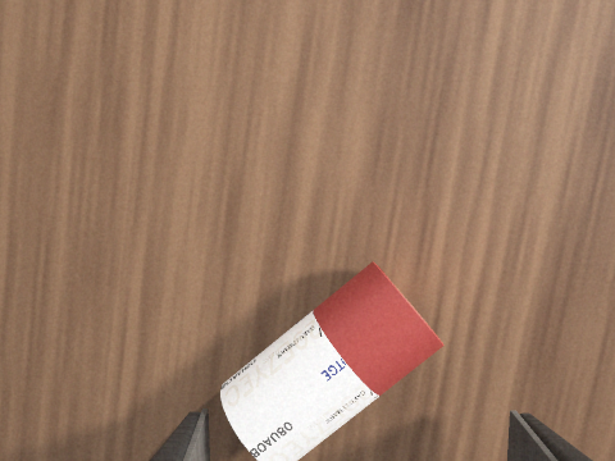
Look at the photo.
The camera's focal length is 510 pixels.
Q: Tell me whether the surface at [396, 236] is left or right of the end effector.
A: That's right.
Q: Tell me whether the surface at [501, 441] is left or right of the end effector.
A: That's right.
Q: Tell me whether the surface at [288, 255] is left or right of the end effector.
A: That's left.
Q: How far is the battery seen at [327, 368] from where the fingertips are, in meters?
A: Distance is 0.029 m.
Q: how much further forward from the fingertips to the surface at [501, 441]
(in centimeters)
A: Still 1.3 cm.
